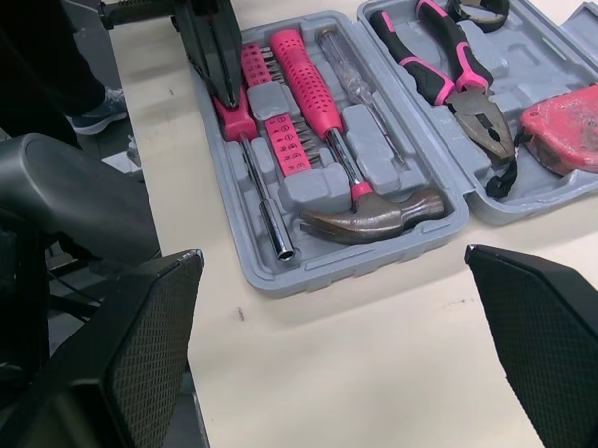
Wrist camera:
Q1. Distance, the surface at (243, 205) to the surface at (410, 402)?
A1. 12.6cm.

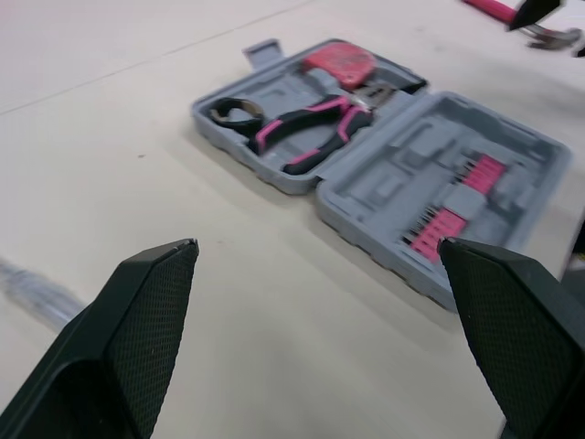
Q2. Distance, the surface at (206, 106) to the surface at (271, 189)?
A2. 9.1cm.

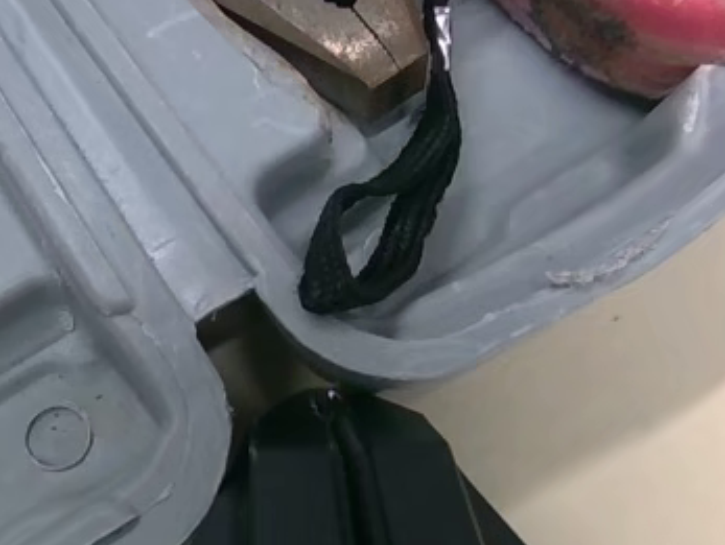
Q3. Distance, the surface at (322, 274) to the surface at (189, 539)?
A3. 3.0cm.

